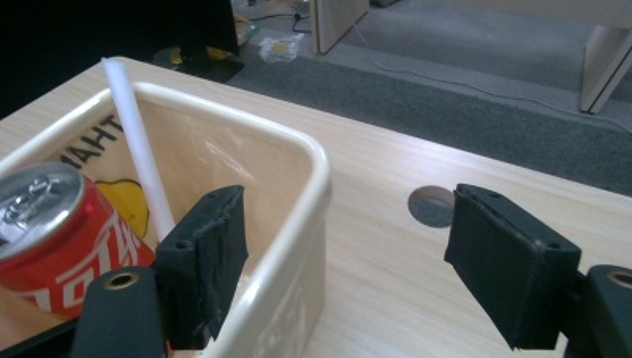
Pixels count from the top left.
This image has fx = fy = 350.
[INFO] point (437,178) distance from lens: 35 cm.
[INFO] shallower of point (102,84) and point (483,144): Point (102,84).
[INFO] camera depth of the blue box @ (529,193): Not in the image.
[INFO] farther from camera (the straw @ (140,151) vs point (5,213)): The straw @ (140,151).
